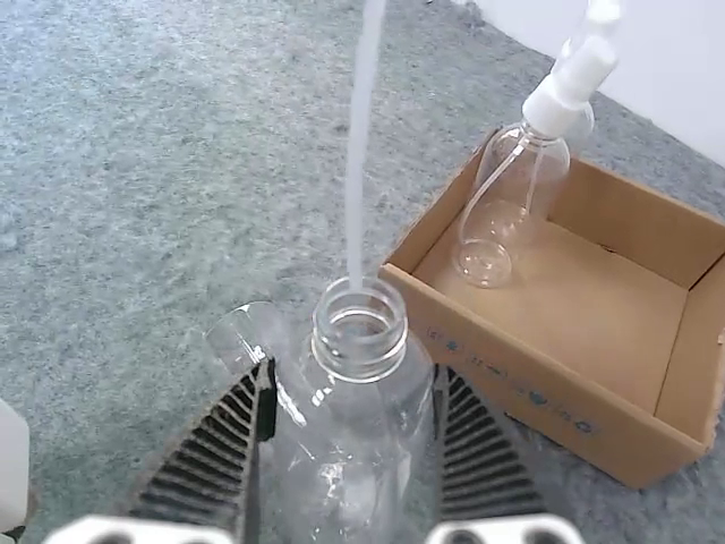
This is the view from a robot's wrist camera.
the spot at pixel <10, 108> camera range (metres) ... 0.364
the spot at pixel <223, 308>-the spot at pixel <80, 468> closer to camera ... spot at pixel <80, 468>
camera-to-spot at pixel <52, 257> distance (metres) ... 0.300
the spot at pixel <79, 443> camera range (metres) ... 0.244
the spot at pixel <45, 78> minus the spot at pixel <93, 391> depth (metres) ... 0.130
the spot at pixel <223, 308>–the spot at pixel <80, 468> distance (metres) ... 0.103
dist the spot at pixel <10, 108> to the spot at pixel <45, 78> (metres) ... 0.039
